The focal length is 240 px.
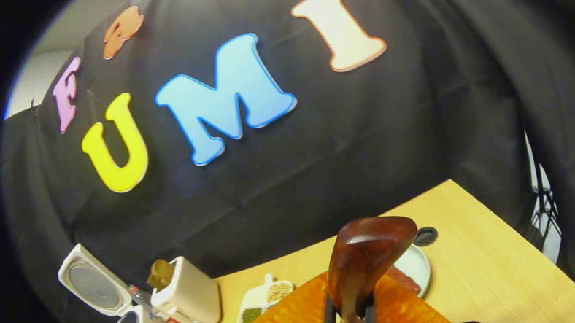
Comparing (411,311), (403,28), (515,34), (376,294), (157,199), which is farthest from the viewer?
(157,199)

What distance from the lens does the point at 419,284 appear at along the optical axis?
0.938 feet

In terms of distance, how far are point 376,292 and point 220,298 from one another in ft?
2.228

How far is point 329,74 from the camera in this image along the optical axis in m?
0.580

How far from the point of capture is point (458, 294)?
22.9 centimetres

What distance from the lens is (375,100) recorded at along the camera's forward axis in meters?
0.567

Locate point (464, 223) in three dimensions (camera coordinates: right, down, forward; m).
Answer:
(0.332, 0.136, 0.341)

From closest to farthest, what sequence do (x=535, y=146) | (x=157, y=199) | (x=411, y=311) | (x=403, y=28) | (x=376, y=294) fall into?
1. (x=411, y=311)
2. (x=376, y=294)
3. (x=535, y=146)
4. (x=403, y=28)
5. (x=157, y=199)

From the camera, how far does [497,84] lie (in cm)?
38.4

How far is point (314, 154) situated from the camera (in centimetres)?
63.7

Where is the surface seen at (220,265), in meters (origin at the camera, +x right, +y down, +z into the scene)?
(-0.263, 0.408, 0.751)

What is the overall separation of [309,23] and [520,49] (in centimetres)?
55.1

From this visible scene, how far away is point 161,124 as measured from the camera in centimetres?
64.7

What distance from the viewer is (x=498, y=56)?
1.067 feet

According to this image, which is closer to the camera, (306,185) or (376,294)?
(376,294)

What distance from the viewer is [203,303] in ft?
1.591

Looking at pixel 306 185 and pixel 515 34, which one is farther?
pixel 306 185

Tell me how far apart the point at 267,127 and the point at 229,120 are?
0.112m

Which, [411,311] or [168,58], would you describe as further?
[168,58]

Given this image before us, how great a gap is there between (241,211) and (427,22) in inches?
32.66

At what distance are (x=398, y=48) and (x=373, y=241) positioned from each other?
637 mm

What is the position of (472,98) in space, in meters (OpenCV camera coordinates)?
(0.474, -0.206, 0.460)

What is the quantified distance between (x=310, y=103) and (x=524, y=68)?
0.557m
